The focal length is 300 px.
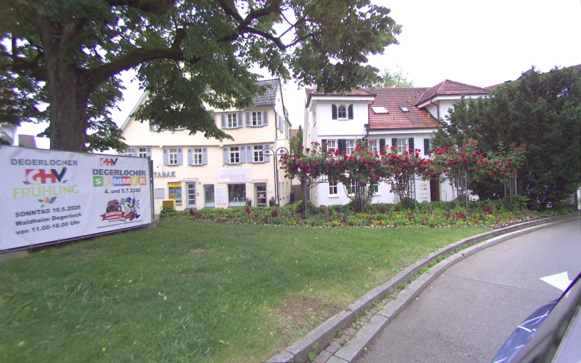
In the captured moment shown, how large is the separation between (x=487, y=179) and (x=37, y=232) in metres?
16.9

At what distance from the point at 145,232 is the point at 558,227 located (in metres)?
13.3

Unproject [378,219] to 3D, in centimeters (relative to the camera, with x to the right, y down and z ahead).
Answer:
(305, 132, 1001)

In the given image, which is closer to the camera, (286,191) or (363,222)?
(363,222)

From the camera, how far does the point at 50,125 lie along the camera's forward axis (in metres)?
7.15

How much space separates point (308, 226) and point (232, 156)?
625 inches

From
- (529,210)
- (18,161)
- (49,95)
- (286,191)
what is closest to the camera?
(18,161)

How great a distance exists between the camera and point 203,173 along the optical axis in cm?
2236

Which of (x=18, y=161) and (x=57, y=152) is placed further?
(x=57, y=152)

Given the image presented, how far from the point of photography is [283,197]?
2394cm

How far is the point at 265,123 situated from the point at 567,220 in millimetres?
16736

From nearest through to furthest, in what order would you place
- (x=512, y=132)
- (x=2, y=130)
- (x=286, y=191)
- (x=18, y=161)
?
(x=18, y=161) → (x=512, y=132) → (x=286, y=191) → (x=2, y=130)

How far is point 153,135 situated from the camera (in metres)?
22.8

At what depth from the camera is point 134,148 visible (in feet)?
76.2

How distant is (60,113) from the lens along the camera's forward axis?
7.16m

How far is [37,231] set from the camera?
5673mm

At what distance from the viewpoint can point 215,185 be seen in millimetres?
22219

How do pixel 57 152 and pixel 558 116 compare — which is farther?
pixel 558 116

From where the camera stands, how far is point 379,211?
10.3m

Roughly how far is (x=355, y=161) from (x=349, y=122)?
1018 centimetres

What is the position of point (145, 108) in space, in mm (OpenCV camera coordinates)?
(-5022, -2387, 10649)

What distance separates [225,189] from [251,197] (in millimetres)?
2067

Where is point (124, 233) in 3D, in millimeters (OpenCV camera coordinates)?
(-3899, 1297, 7245)
